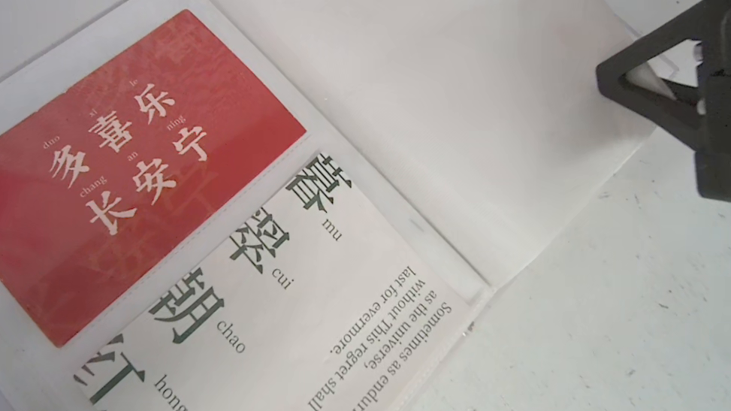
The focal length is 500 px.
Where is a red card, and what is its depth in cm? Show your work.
Position in the image: (74, 203)
Edge pixels: (60, 95), (182, 240)
Size in the image = √((182 - 60)² + (240 - 95)²) = 189 px
Actual size ≈ 10.0 cm
Depth = focal length · actual size / size in the image = 500 · 10.0 / 189 = 26.5 cm
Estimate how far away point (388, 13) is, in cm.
31.7
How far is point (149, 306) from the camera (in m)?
0.233
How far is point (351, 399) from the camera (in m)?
0.229
